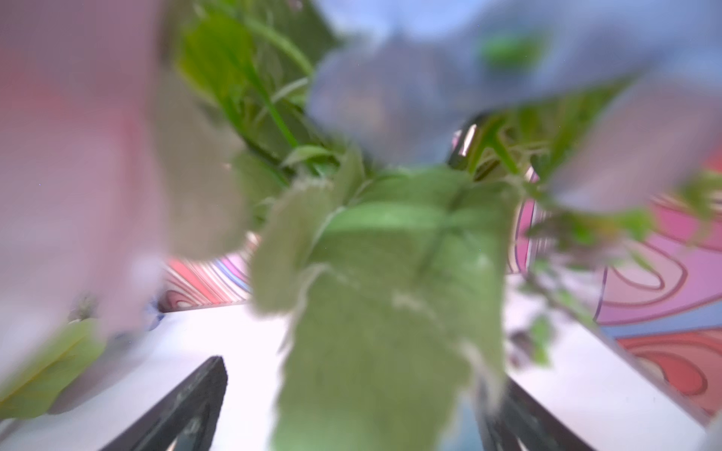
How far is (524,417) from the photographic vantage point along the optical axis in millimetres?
68

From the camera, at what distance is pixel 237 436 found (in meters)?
0.27

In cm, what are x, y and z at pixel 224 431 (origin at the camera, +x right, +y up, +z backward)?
(-13.2, -21.1, -27.4)

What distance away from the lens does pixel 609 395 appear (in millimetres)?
258

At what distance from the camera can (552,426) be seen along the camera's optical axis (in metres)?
0.06

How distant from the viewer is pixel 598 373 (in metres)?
0.28

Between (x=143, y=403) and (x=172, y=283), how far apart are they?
240 millimetres

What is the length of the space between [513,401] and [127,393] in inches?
17.94

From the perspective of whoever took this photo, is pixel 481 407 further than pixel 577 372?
No

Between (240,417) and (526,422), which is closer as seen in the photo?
(526,422)

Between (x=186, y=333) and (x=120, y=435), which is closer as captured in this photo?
(x=120, y=435)

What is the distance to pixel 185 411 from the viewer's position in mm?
68

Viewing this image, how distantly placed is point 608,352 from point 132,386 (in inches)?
23.92

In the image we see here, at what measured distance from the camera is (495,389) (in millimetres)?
66

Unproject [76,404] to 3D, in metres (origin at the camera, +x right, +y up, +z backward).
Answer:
(-0.350, -0.220, -0.327)

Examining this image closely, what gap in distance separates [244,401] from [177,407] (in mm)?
292

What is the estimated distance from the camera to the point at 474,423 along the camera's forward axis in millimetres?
203
